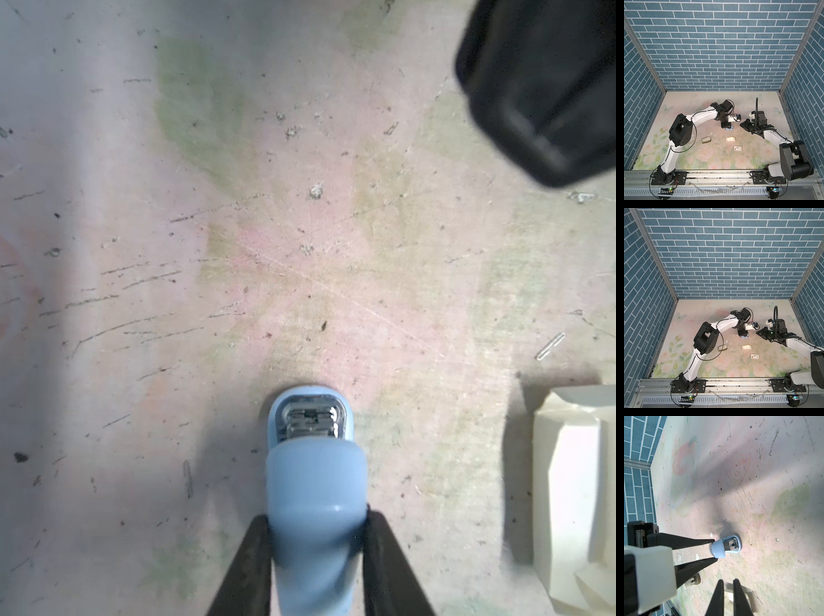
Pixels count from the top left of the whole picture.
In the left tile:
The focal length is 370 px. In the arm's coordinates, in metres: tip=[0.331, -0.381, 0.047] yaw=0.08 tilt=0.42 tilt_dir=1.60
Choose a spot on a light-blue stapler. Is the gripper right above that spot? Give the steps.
Light-blue stapler: pixel (311, 456)
Going straight down, the gripper lands at: (311, 530)
Error right in the picture ≈ 0.000 m
Error up in the picture ≈ 0.018 m
Picture right, in the arm's axes = (cos(yaw), sin(yaw)) = (cos(0.08), sin(0.08)) = (0.997, 0.080)
Picture up, in the arm's axes = (-sin(yaw), cos(yaw)) = (-0.080, 0.997)
Move = error right · picture right + error up · picture up = 0.000 · (0.997, 0.080) + 0.018 · (-0.080, 0.997) = (-0.001, 0.018) m
Goal = tip + move = (0.331, -0.381) + (-0.001, 0.018) = (0.330, -0.363) m
Distance to move = √((-0.001)² + 0.018²) = 0.018 m
Lined up (within 0.02 m)? 0.018 < 0.02, so yes
